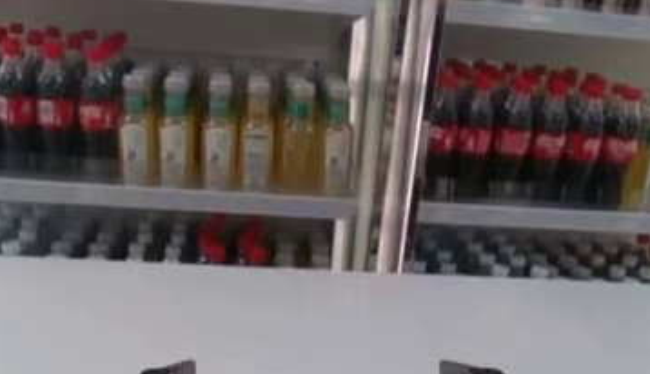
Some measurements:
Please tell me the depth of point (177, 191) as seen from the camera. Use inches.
41.5 in
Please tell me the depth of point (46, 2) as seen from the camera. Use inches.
50.5 in
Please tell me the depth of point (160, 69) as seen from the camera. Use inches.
44.8 in
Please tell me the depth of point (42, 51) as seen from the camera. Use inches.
40.4 in
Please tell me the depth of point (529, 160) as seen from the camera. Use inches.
45.9 in
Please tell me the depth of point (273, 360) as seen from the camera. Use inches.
16.9 in
